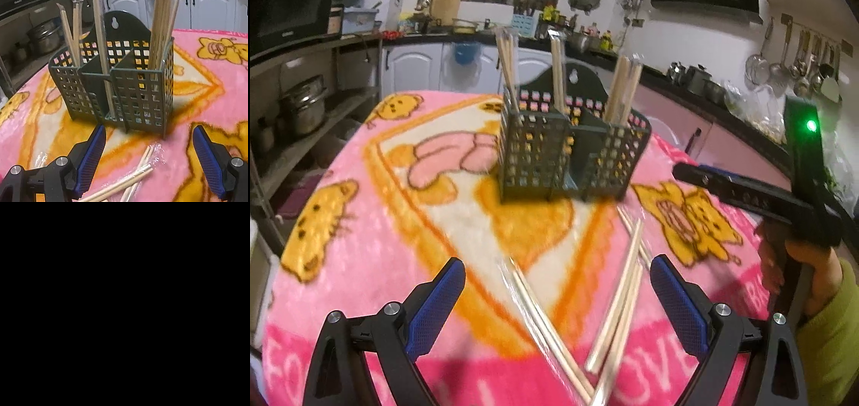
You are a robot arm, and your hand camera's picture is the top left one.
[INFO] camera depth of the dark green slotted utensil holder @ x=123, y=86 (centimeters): 20.5
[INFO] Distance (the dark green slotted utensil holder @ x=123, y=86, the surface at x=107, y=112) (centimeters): 7.5
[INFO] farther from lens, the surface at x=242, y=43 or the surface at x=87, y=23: surface at x=87, y=23
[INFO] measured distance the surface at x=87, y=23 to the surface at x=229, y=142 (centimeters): 172.9
